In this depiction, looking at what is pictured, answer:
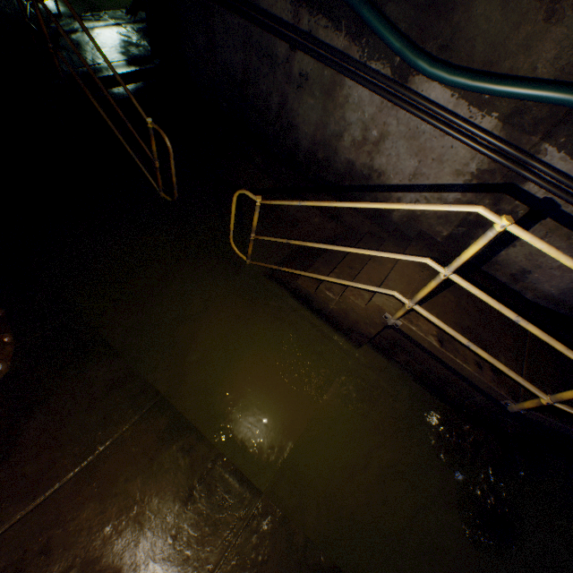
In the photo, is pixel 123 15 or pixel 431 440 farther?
pixel 123 15

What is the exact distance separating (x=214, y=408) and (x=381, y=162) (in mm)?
3234

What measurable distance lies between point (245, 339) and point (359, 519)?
6.55 ft

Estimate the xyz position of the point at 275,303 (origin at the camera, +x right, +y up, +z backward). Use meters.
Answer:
(-0.14, -0.22, -3.63)

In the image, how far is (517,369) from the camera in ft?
8.72

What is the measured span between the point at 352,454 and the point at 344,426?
0.26 meters

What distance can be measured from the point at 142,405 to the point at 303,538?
5.75 feet

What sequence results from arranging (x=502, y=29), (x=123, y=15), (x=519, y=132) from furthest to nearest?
(x=123, y=15), (x=519, y=132), (x=502, y=29)

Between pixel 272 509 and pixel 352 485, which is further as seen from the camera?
pixel 352 485

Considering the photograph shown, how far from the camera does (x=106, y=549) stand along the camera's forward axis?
6.40ft

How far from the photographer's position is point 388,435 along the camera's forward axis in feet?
10.0

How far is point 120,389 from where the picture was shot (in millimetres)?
2617

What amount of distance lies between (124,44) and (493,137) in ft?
17.4

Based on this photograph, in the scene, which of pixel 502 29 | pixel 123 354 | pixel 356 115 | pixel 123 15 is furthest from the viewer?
pixel 123 15

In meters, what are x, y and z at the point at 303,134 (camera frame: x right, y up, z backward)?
(0.23, 1.96, -3.69)

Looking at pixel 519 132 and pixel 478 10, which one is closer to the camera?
pixel 478 10

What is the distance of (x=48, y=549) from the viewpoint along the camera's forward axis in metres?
1.83

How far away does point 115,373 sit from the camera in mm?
2680

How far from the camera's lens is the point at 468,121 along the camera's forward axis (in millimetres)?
2605

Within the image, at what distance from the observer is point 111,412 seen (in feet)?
8.19

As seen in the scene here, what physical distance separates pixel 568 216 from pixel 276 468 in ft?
11.5

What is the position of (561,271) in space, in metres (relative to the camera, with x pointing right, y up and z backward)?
(2.77, 0.15, -2.88)

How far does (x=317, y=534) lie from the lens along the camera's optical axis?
247 centimetres
